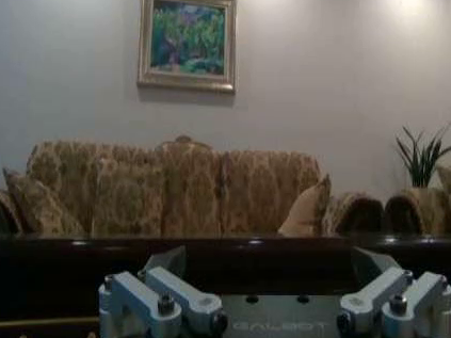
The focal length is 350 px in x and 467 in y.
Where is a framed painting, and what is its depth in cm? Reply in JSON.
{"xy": [188, 31], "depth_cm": 287.4}
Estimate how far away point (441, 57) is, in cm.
337.0
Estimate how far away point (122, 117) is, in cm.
267.6
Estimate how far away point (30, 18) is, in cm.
263.3
